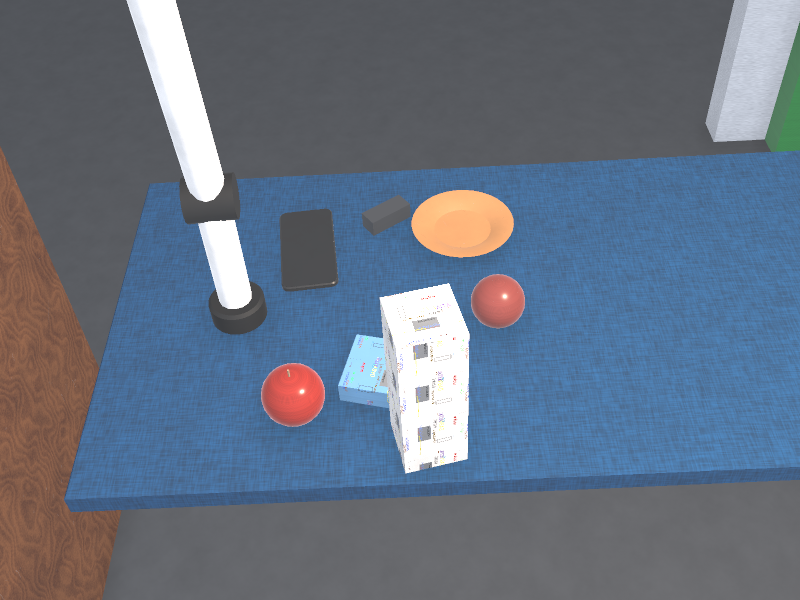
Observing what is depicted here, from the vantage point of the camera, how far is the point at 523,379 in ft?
3.504

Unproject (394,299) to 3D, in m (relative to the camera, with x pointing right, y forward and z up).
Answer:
(-0.005, 0.879, 0.000)

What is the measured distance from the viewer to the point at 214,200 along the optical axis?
3.266 feet

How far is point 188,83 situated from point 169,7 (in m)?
0.084

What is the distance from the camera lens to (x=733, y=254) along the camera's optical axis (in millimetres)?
1198

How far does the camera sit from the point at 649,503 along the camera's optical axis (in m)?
1.729

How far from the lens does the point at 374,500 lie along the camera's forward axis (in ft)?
5.778

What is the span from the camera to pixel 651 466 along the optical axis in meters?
0.977

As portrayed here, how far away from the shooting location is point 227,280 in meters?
1.086

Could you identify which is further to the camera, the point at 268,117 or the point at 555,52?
the point at 555,52

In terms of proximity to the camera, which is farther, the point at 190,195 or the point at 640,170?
the point at 640,170

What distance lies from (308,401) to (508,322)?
0.873ft

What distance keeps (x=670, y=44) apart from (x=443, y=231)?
1938 mm

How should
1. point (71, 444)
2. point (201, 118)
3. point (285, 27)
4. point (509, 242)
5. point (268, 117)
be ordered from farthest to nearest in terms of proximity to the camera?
point (285, 27)
point (268, 117)
point (71, 444)
point (509, 242)
point (201, 118)

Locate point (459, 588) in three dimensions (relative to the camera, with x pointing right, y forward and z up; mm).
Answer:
(107, 1627, -520)

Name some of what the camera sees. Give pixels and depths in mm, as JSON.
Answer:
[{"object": "phone", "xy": [308, 250], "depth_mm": 1230}, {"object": "block", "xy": [386, 215], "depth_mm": 1250}]

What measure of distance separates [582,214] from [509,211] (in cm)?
10.5

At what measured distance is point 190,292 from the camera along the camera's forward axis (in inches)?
47.08
